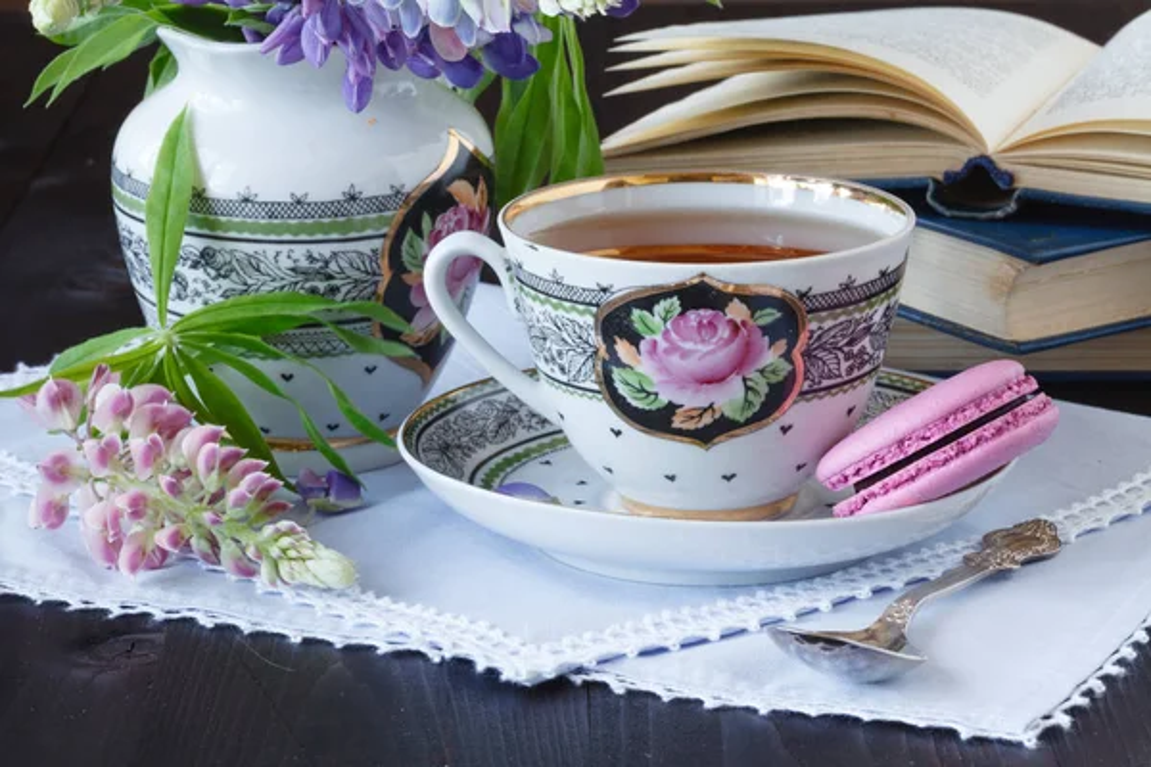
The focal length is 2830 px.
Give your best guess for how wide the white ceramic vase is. 0.116m.
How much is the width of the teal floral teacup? 0.082m.
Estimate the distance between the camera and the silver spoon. 0.645m.
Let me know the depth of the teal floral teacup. 0.659m.
